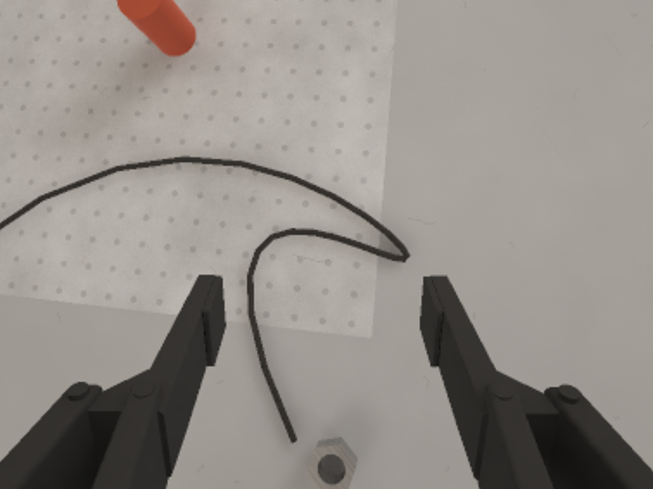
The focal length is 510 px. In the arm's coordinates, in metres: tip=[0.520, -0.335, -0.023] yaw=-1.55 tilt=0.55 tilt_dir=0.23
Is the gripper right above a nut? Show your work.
Nut: pixel (327, 479)
Spot straight below the gripper: (342, 292)
Offset right in the image ≈ -0.007 m
Offset up in the image ≈ -0.081 m
Image right, in the arm's axes = (cos(yaw), sin(yaw)) = (cos(-1.55), sin(-1.55)) = (0.021, -1.000)
Image up, in the arm's axes = (-sin(yaw), cos(yaw)) = (1.000, 0.021)
Move = offset right × image right + offset up × image up = -0.007 × (0.021, -1.000) + (-0.081) × (1.000, 0.021) = (-0.081, 0.005) m
Target = tip + move = (0.520, -0.335) + (-0.081, 0.005) = (0.439, -0.330) m
Length of the move = √((-0.081)² + 0.005²) = 0.081 m
Lined up (within 0.02 m)? 0.081 ≥ 0.02, so no
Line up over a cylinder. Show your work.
Cylinder: pixel (156, 14)
Spot straight below the gripper: (342, 292)
Offset right in the image ≈ -0.083 m
Offset up in the image ≈ 0.130 m
Image right, in the arm's axes = (cos(yaw), sin(yaw)) = (cos(-1.55), sin(-1.55)) = (0.021, -1.000)
Image up, in the arm's axes = (-sin(yaw), cos(yaw)) = (1.000, 0.021)
Move = offset right × image right + offset up × image up = -0.083 × (0.021, -1.000) + 0.130 × (1.000, 0.021) = (0.128, 0.086) m
Target = tip + move = (0.520, -0.335) + (0.128, 0.086) = (0.648, -0.249) m
Length of the move = √(0.128² + 0.086²) = 0.154 m
Lined up before the move (within 0.02 m)? 0.154 ≥ 0.02, so no
